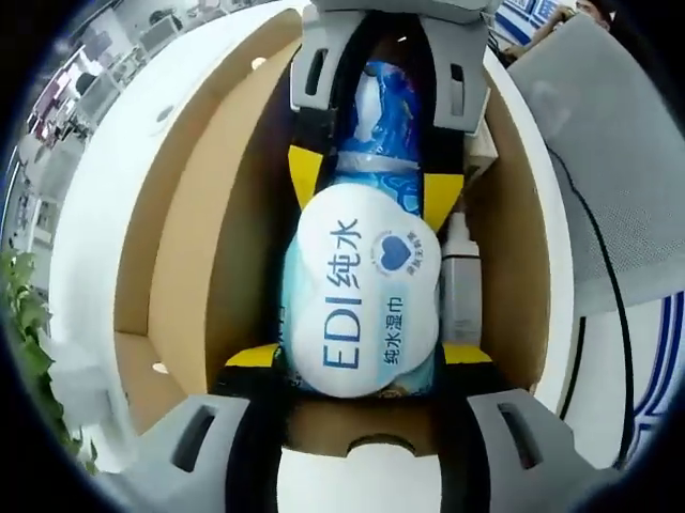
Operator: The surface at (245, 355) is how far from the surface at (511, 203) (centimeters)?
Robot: 16.7
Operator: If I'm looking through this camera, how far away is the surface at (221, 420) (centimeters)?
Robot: 4.6
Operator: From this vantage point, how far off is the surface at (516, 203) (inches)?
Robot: 4.2
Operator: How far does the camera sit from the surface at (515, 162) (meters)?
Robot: 0.106
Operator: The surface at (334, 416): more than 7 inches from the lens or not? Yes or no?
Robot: no
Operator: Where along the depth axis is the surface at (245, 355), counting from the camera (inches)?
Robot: 3.5
